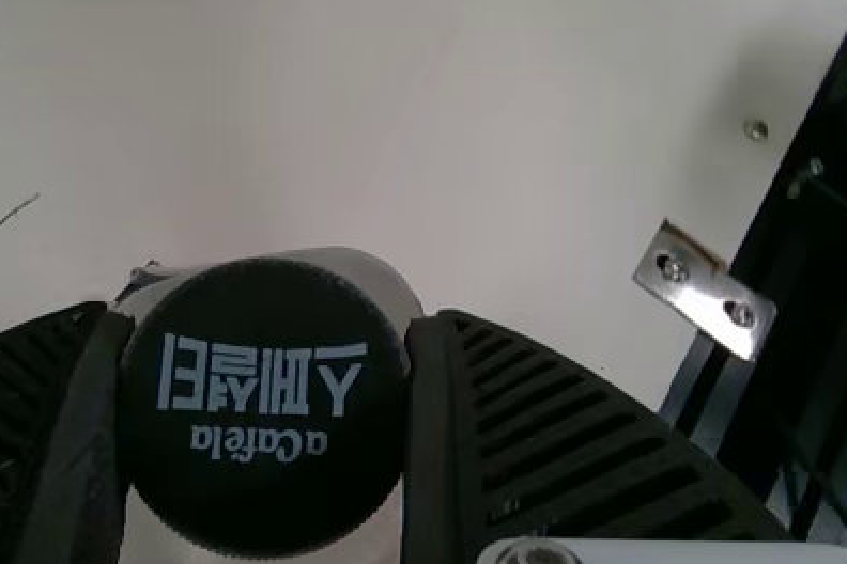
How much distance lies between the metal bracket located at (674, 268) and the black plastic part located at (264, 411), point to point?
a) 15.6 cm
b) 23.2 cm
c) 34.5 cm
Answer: c
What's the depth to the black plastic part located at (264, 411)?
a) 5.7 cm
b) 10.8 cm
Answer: b
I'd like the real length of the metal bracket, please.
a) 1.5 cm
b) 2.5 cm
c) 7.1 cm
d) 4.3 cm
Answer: c
